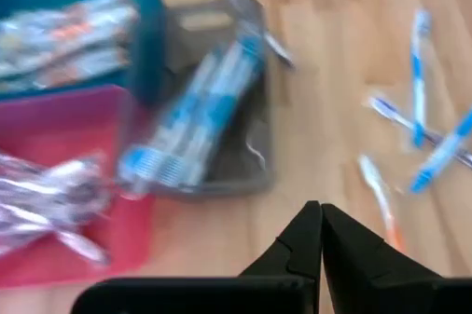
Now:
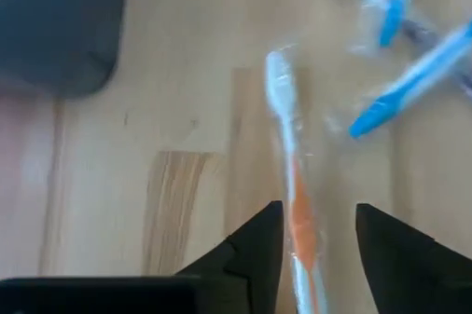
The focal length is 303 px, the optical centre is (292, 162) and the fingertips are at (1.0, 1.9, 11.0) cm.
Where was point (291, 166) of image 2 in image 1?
[387, 212]
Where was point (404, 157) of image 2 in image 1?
[441, 201]
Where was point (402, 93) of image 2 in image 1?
[432, 169]
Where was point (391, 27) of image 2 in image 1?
[418, 137]
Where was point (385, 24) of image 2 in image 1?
[416, 137]
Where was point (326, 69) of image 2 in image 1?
[389, 162]
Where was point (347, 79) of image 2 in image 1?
[401, 165]
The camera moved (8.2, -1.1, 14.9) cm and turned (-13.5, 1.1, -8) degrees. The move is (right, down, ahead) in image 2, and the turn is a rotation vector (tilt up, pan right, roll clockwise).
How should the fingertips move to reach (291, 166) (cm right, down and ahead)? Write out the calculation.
In image 1: (387, 212)
Lens distortion: small
Corrected for the turn = (387, 212) rotated by (13.5, -1.1, 8) degrees = (376, 152)
Parallax in x = 376 - 291 = 85 px
Pixels from centre = 376 - 292 = 84 px
Depth = (focal length · move right - pixels from centre · move ahead) / parallax = (303 · 8.2 - 84 · 14.9) / 85 = (2484.6 - 1251.6) / 85 = 1233 / 85 = 14.5 cm
Right of the camera = (x - centre x) · depth / focal length = (291 - 292) · 14.5 / 303 = 0.0 cm
Down from the camera = (y - centre y) · depth / focal length = (166 - 162) · 14.5 / 303 = 0.2 cm
From the fingertips = (right, down, depth) - fingertips = (0.0, 0.2, 14.5) - (1.0, 1.9, 11.0) = (-1.0, -1.7, 3.5) cm
Would closing now pinch that exact spot? no
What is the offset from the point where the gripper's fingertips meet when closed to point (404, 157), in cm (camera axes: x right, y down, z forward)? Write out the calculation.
In image 1: (441, 201)
Lens distortion: small
Corrected for the turn = (441, 201) rotated by (13.5, -1.1, 8) degrees = (431, 149)
Parallax in x = 431 - 404 = 27 px
Pixels from centre = 431 - 292 = 139 px
Depth = (focal length · move right - pixels from centre · move ahead) / parallax = (303 · 8.2 - 139 · 14.9) / 27 = (2484.6 - 2071.1) / 27 = 413.5 / 27 = 15.3 cm
Right of the camera = (x - centre x) · depth / focal length = (404 - 292) · 15.3 / 303 = 5.7 cm
Down from the camera = (y - centre y) · depth / focal length = (157 - 162) · 15.3 / 303 = -0.3 cm
From the fingertips = (right, down, depth) - fingertips = (5.7, -0.3, 15.3) - (1.0, 1.9, 11.0) = (4.7, -2.2, 4.3) cm
Would closing now pinch that exact spot? no
